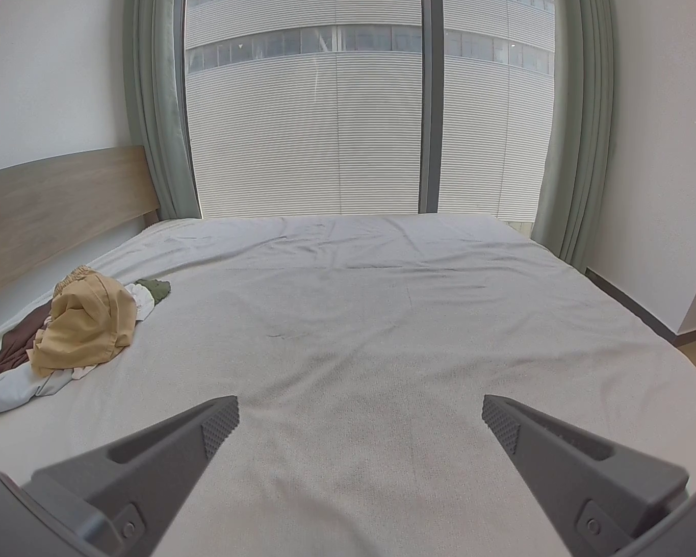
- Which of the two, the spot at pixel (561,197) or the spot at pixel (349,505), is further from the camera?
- The spot at pixel (561,197)
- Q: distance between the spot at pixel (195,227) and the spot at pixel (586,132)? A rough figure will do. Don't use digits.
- Two hundred eighteen centimetres
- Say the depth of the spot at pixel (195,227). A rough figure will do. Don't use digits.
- One hundred twenty-seven centimetres
